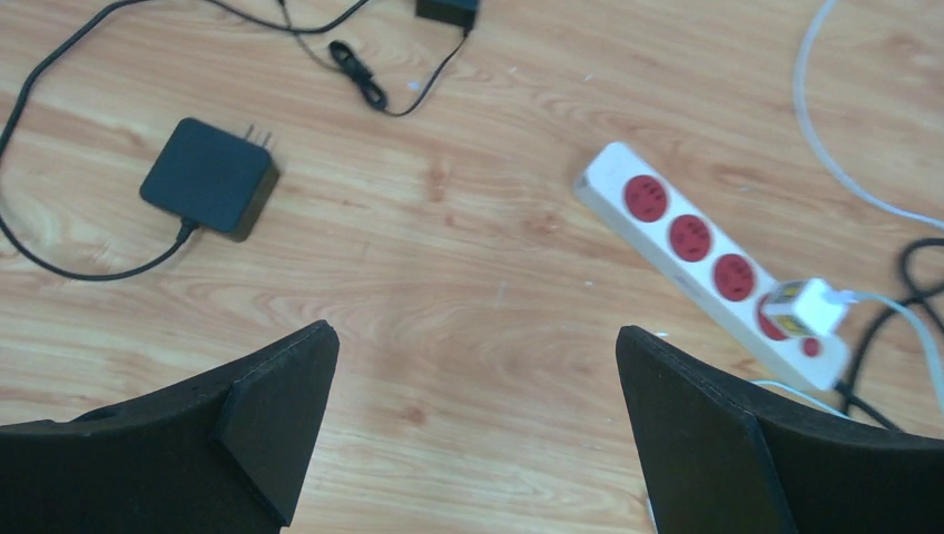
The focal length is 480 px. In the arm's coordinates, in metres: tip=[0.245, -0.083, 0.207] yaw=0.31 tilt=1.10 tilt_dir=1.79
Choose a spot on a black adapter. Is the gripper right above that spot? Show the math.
Black adapter: at (210, 178)
Going straight down, the gripper lands at: (428, 358)
Gap right in the image: about -0.147 m
Gap up in the image: about 0.106 m
Image right, in the arm's axes = (cos(yaw), sin(yaw)) = (cos(0.31), sin(0.31)) = (0.952, 0.305)
Image up, in the arm's axes = (-sin(yaw), cos(yaw)) = (-0.305, 0.952)
Move = gap right * image right + gap up * image up = -0.147 * (0.952, 0.305) + 0.106 * (-0.305, 0.952) = (-0.172, 0.056) m
Goal = tip + move = (0.245, -0.083) + (-0.172, 0.056) = (0.073, -0.027) m
Distance to move = sqrt((-0.172)^2 + 0.056^2) = 0.181 m
Lined up (within 0.02 m)? 0.181 >= 0.02, so no
